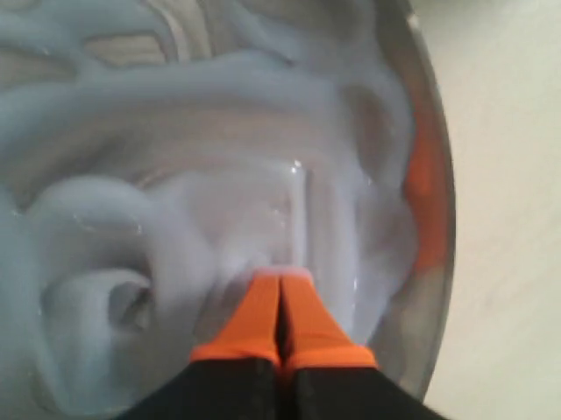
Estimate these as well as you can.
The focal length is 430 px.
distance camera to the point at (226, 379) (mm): 68
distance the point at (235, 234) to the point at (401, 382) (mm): 83
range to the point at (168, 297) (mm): 120
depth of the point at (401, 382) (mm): 152
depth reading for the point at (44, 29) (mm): 96
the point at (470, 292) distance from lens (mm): 162
